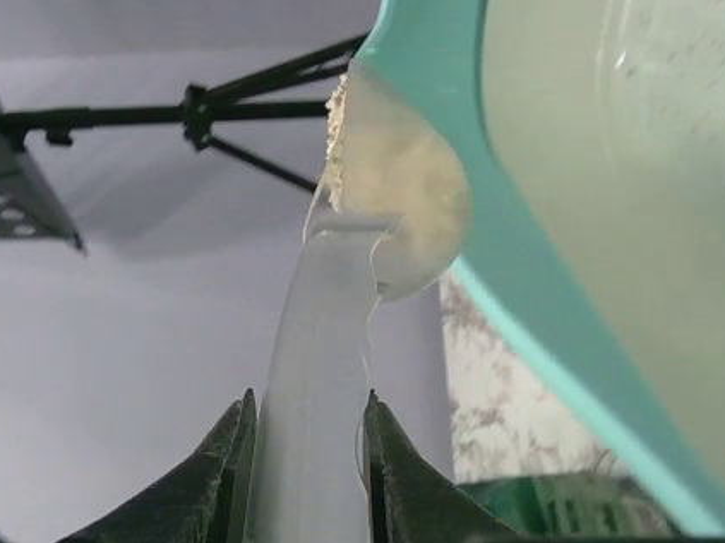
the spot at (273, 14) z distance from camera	82.4cm
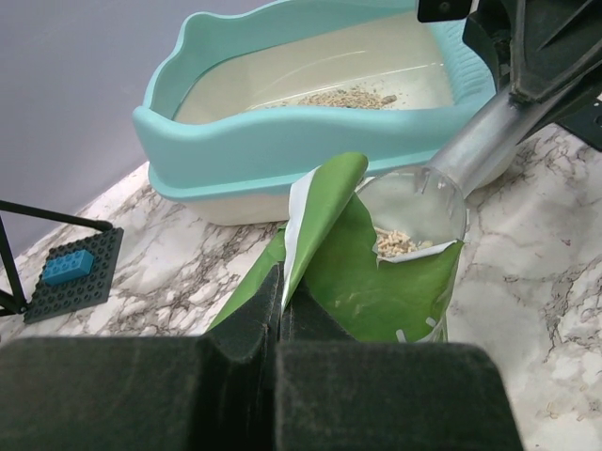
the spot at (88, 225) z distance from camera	55.1cm
